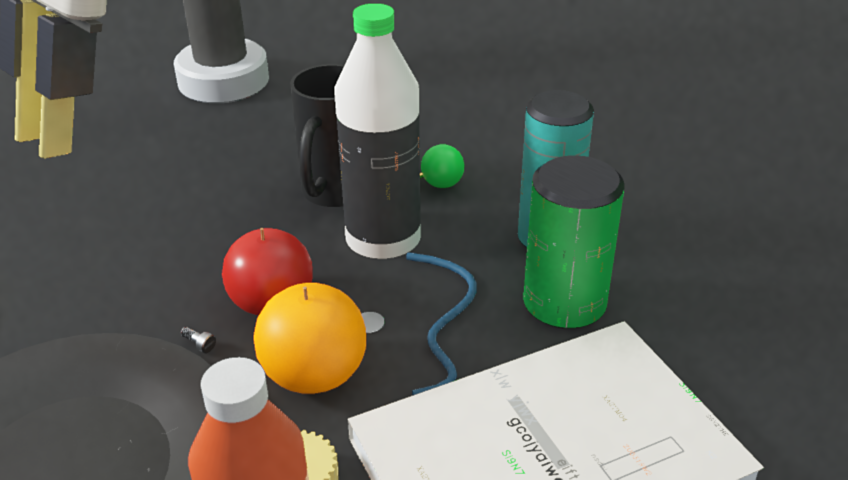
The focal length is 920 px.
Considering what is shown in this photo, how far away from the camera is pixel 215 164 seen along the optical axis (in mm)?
909

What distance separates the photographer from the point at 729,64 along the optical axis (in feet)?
3.510

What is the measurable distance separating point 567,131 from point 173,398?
1.156 feet

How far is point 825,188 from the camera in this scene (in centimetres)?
86.7

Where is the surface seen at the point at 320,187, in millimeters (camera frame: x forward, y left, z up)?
(822, 92, 47)

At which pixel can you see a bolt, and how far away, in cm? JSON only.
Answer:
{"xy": [200, 340], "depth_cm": 69.1}

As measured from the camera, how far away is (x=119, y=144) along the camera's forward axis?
0.940 metres

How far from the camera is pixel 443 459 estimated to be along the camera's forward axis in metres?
0.591

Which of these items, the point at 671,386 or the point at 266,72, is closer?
the point at 671,386

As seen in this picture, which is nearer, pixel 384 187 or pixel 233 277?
pixel 233 277

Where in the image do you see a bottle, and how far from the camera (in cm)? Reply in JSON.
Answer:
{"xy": [379, 140], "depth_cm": 71.8}

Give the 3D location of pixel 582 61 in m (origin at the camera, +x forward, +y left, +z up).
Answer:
(1.079, -0.185, 0.209)

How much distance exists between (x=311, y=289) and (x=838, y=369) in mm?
390

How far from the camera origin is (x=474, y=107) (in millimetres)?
995

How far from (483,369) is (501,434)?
83mm

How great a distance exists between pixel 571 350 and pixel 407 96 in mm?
228

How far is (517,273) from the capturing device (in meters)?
0.771

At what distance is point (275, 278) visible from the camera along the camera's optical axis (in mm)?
692

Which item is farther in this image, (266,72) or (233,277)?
(266,72)
